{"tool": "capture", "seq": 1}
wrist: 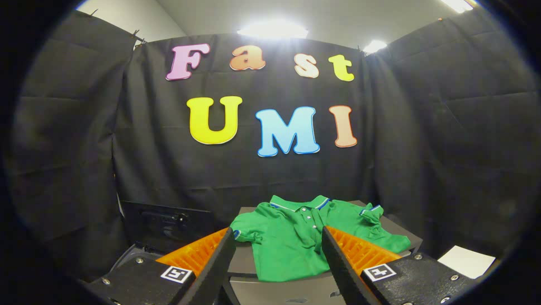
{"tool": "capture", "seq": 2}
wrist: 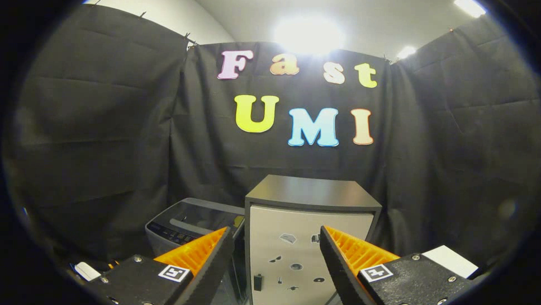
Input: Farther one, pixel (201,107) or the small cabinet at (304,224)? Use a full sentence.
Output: Of pixel (201,107) and the small cabinet at (304,224), the more remote from the camera is pixel (201,107).
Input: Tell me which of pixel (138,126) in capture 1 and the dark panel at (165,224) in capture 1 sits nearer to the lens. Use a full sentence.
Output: Between pixel (138,126) in capture 1 and the dark panel at (165,224) in capture 1, the one closer to the camera is the dark panel at (165,224) in capture 1.
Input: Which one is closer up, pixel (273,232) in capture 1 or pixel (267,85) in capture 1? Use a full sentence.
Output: In the comparison between pixel (273,232) in capture 1 and pixel (267,85) in capture 1, the closer to the camera is pixel (273,232) in capture 1.
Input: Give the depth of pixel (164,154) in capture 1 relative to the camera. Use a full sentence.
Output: From the lens, pixel (164,154) in capture 1 is about 92.6 centimetres away.
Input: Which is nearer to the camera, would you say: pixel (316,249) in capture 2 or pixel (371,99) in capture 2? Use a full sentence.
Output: Comparing pixel (316,249) in capture 2 with pixel (371,99) in capture 2, the nearer to the camera is pixel (316,249) in capture 2.
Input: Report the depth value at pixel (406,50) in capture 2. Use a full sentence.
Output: The distance between the lens and pixel (406,50) in capture 2 is 197.6 centimetres.
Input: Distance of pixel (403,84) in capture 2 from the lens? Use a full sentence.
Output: The distance from the camera to pixel (403,84) in capture 2 is 105.4 centimetres.
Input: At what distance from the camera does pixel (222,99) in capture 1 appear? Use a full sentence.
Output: Along the camera's viewing axis, pixel (222,99) in capture 1 is 103.1 centimetres out.
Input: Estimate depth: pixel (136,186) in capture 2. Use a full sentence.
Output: The distance from the camera to pixel (136,186) in capture 2 is 92.4 centimetres.
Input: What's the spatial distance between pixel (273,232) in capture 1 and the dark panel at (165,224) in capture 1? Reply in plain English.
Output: Straight-line distance, pixel (273,232) in capture 1 to the dark panel at (165,224) in capture 1: 38.0 centimetres.
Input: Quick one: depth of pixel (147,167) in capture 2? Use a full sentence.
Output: The depth of pixel (147,167) in capture 2 is 101.2 centimetres.
